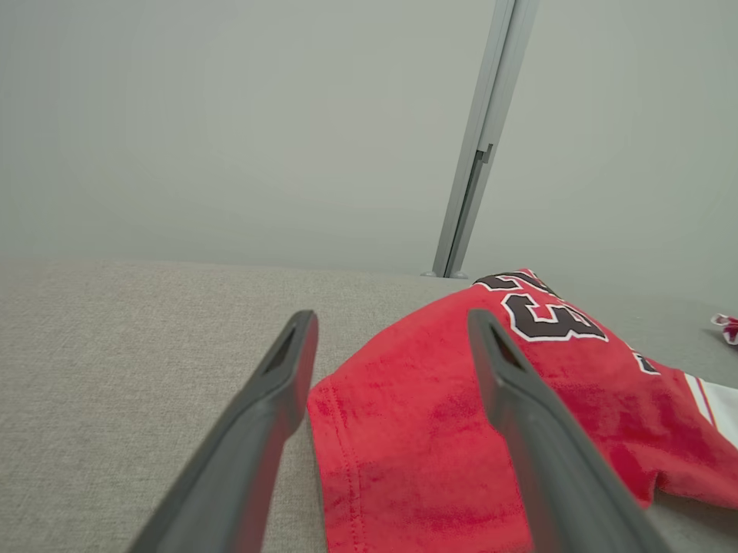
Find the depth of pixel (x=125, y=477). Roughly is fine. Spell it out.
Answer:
One hundred ninety-one millimetres.
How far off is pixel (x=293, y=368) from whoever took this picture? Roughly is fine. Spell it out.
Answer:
Eighty-four millimetres.
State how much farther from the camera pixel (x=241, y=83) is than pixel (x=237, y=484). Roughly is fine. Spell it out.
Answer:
Five hundred thirty-eight millimetres.
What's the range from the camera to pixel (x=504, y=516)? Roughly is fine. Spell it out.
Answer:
One hundred seventy-seven millimetres.
